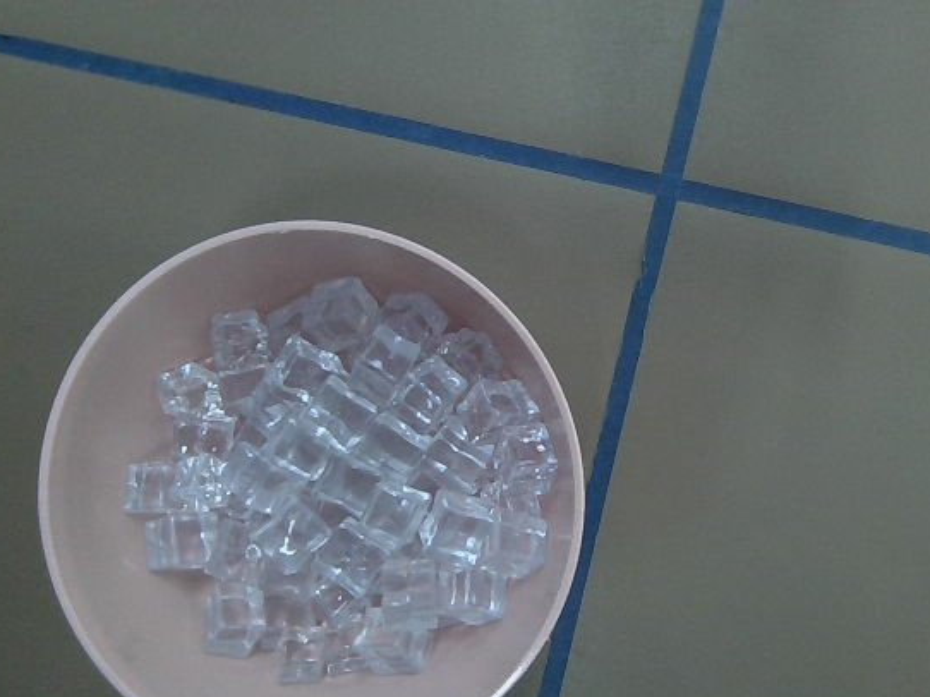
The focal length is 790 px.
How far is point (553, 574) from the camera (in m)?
0.307
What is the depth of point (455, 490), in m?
0.331
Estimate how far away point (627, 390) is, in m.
0.379
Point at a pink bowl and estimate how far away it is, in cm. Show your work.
Position in the image: (136, 618)
Endpoints: (40, 496), (582, 496)
Span in the image = 582 − 40 = 542 px
Actual span ≈ 20.1 cm
Distance from the camera = focal length × actual span ÷ span in the image = 790 × 20.1 ÷ 542 = 29.3 cm
